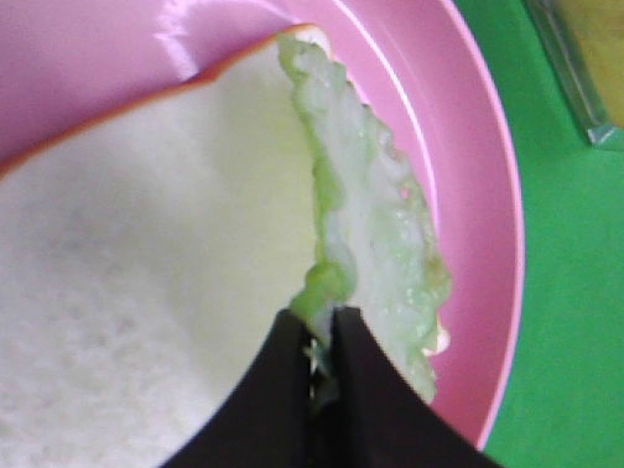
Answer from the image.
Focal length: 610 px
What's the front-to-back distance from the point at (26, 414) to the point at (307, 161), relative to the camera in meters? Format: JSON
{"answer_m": 0.027}
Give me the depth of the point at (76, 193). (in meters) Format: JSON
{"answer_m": 0.130}
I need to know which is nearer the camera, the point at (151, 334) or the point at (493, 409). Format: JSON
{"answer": "point at (151, 334)"}
